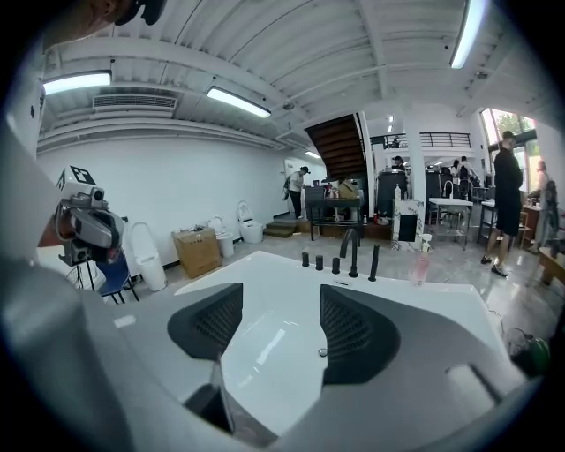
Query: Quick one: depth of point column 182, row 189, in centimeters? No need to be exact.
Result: 227 centimeters.
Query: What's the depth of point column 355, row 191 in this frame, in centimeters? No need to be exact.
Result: 259 centimeters.
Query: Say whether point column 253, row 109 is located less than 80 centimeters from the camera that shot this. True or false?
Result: False.
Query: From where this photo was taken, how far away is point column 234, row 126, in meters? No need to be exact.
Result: 2.84 meters.
